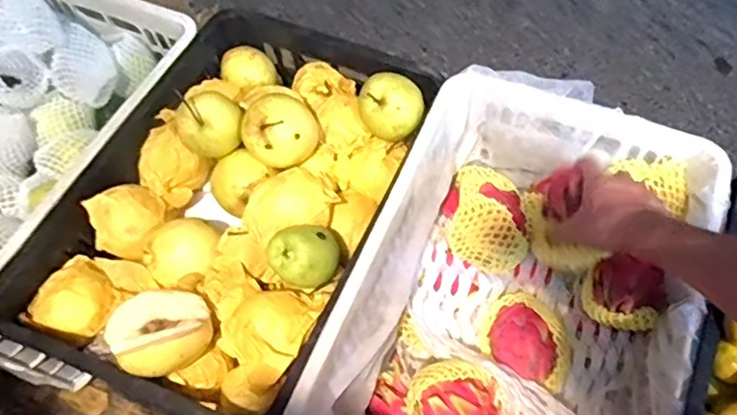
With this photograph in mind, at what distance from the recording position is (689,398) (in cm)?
49.4

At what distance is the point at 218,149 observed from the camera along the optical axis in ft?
2.321

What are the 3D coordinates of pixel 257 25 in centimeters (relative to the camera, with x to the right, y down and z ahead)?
(-15.0, -25.1, 84.4)

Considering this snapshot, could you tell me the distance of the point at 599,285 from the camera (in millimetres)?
636

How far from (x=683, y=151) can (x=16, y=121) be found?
880mm

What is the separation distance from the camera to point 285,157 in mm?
683

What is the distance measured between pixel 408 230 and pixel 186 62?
380 millimetres

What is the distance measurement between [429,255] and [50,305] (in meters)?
0.424

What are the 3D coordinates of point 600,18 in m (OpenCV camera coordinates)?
(0.552, -0.445, 1.349)

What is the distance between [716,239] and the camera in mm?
443

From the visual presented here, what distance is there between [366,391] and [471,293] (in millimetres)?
176

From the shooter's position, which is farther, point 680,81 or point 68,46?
point 680,81

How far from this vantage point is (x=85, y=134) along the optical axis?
0.854 meters

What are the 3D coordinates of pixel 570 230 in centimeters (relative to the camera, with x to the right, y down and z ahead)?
(22.1, 2.6, 60.6)

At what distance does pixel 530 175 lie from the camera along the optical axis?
2.633ft

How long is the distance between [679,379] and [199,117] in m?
0.583

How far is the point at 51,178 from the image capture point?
830 millimetres

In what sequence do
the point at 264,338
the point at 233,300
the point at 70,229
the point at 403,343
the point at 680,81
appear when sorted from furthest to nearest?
the point at 680,81, the point at 403,343, the point at 70,229, the point at 233,300, the point at 264,338

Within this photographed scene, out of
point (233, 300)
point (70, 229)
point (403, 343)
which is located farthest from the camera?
point (403, 343)

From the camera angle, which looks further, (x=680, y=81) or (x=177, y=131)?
(x=680, y=81)

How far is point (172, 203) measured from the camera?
75.6 cm

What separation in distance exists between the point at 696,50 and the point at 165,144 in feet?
3.855
